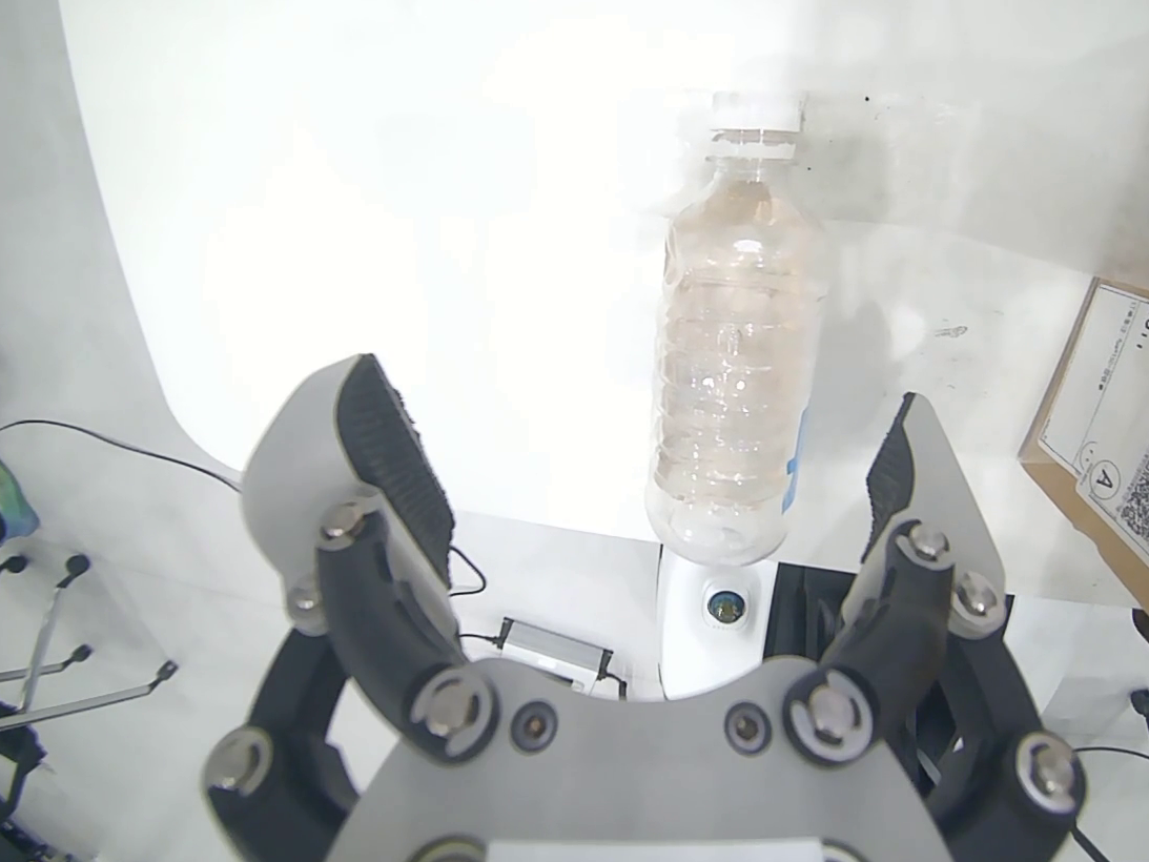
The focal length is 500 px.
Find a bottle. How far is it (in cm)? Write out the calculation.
Pixel: (744, 269)
Edge pixels: (717, 564), (764, 96)
Span in pixels = √((764 - 717)² + (564 - 96)²) = 470 px
True span ≈ 17.4 cm
Distance from the camera = focal length · true span / span in pixels = 500 · 17.4 / 470 = 18.5 cm
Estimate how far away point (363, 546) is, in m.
0.078
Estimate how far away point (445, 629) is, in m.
0.080
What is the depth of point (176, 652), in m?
1.522
